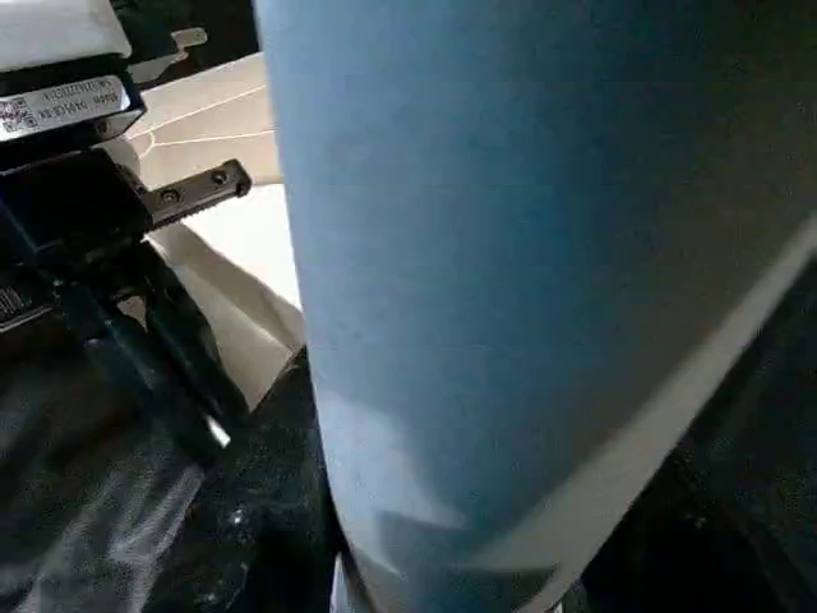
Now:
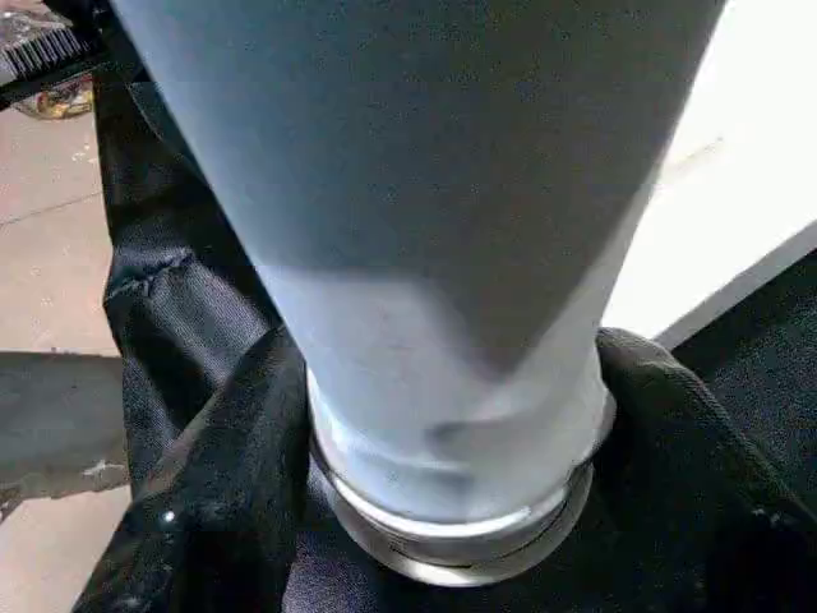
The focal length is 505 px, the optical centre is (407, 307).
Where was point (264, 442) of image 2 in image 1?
on the gripper
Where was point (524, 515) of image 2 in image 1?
out of view
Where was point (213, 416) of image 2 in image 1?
on the gripper
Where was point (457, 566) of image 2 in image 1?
out of view
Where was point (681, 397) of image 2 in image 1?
on the gripper
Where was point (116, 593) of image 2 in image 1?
on the gripper
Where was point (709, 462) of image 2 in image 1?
on the gripper
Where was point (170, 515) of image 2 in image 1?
on the gripper
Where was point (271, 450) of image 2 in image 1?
on the gripper
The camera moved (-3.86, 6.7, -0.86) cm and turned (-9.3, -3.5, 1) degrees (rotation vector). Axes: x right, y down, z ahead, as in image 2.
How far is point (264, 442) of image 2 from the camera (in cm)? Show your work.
Match in image 1: it moves with the camera, so can't triangulate
Estimated depth ≈ 6.7 cm
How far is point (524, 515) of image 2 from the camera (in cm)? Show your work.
Match in image 1: out of view, so can't triangulate
Estimated depth ≈ 8.0 cm
